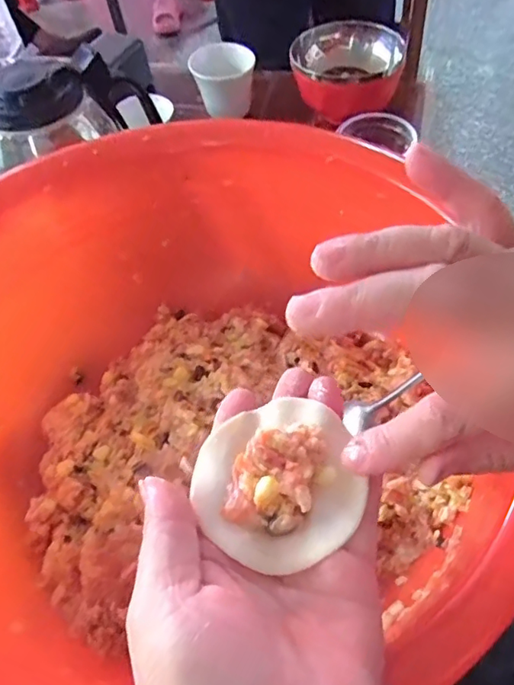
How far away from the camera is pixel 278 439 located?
0.683 ft

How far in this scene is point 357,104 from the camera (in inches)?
23.49

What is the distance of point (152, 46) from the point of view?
8.558 ft

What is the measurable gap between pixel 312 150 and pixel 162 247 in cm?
14.8

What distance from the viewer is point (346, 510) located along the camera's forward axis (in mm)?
203

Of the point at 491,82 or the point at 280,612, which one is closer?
the point at 280,612

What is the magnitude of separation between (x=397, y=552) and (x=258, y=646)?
6.97 inches

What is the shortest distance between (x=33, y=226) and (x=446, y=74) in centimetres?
224.2

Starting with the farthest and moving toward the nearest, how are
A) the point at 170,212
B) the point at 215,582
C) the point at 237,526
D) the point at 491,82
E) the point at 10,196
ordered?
1. the point at 491,82
2. the point at 170,212
3. the point at 10,196
4. the point at 237,526
5. the point at 215,582

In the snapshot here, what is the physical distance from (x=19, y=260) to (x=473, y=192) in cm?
33.4

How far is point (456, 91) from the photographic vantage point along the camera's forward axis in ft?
6.783

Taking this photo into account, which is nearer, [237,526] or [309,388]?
[237,526]

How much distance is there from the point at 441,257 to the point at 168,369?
0.246 m

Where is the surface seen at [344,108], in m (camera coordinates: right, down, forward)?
(0.099, -0.250, 0.606)

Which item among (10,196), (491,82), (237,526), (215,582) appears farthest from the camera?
(491,82)

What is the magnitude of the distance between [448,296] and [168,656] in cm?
14.5

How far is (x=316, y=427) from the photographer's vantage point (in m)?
0.219

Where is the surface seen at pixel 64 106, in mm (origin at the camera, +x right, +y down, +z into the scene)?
(-148, -182, 465)

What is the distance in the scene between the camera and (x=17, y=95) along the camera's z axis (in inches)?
17.47

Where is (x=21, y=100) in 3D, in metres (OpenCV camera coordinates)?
(-0.172, -0.177, 0.446)

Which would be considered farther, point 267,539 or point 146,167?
point 146,167

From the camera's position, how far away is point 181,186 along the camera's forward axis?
1.445 ft

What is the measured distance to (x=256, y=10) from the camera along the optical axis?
3.820 feet
